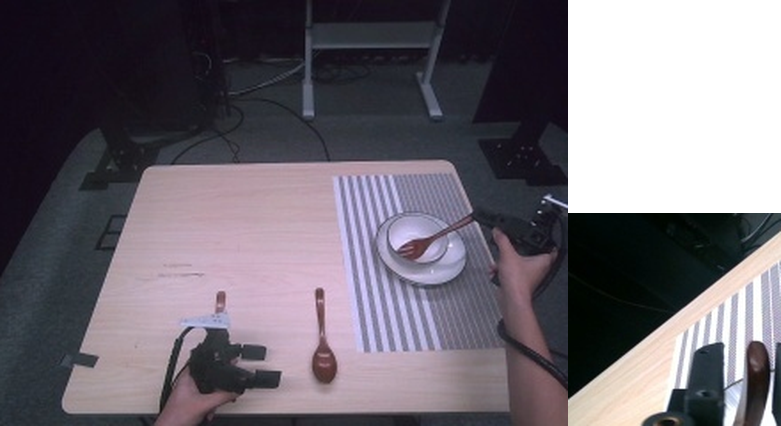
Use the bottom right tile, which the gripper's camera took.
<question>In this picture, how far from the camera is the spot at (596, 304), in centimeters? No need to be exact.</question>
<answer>The depth is 157 cm.</answer>
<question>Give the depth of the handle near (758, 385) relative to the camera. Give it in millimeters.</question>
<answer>89 mm.</answer>
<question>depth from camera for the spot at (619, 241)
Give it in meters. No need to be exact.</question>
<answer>It's 1.54 m away.</answer>
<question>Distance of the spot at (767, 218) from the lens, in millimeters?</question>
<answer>Approximately 1832 mm.</answer>
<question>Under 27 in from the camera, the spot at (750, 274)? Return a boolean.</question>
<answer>True</answer>
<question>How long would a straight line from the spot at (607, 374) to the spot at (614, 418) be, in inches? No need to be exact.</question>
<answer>Around 6 in.</answer>
